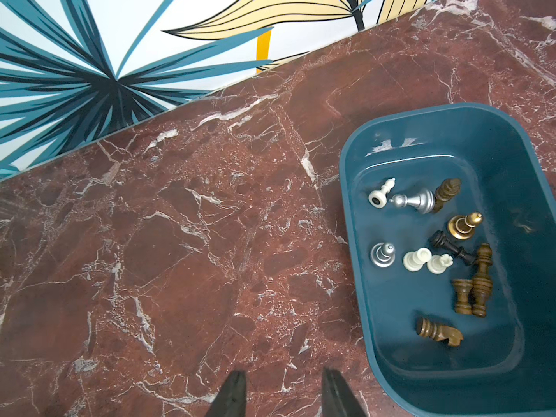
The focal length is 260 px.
Depth-wise, along the approach, the white pawn near (x=416, y=258) lies in front of the fingers by 16.3cm.
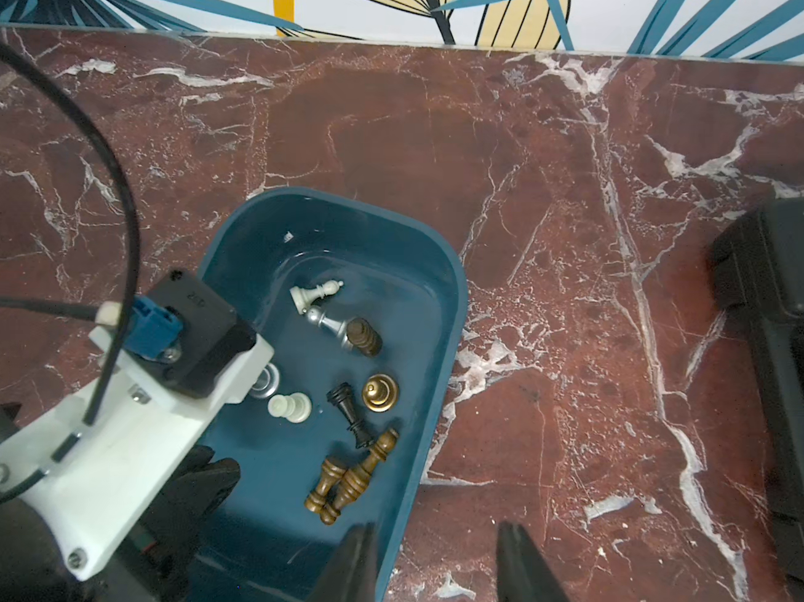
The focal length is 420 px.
Depth-wise, along the approach, the black pawn lies in front of the fingers by 16.4cm.
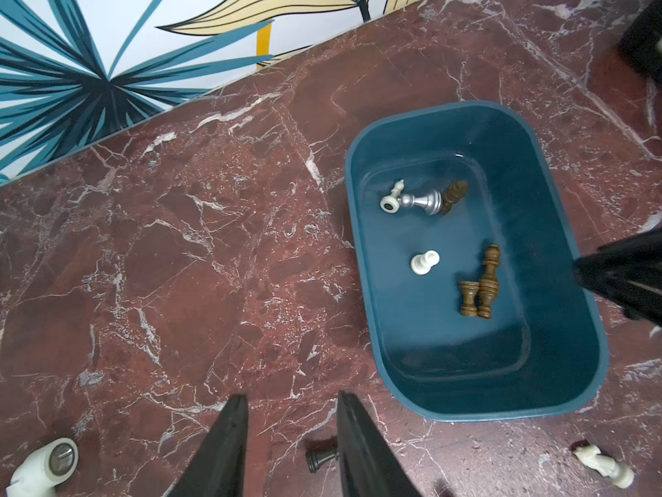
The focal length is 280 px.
Depth-wise, along the approach, the white pawn near (x=422, y=261) lies in front of the fingers by 17.9cm.
